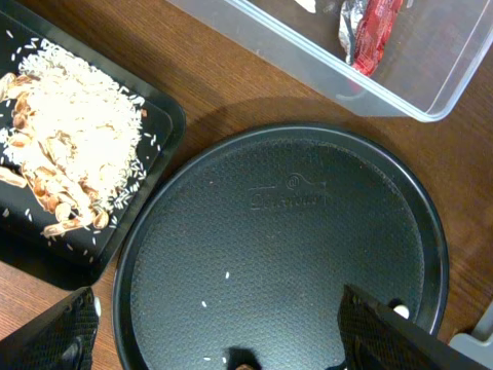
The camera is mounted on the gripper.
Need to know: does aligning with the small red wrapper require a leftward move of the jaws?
No.
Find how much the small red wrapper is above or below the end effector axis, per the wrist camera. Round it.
7 cm up in the wrist view.
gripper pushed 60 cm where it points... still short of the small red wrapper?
No.
